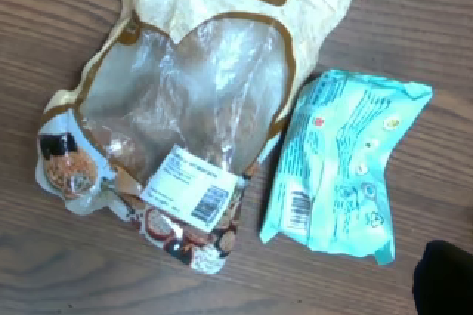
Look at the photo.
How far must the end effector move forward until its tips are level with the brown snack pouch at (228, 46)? Estimated 0.199m.
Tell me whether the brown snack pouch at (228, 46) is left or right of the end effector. For the brown snack pouch at (228, 46), it's right.
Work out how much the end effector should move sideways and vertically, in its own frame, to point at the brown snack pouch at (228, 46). The gripper should go 0.026m right and 0.030m down.
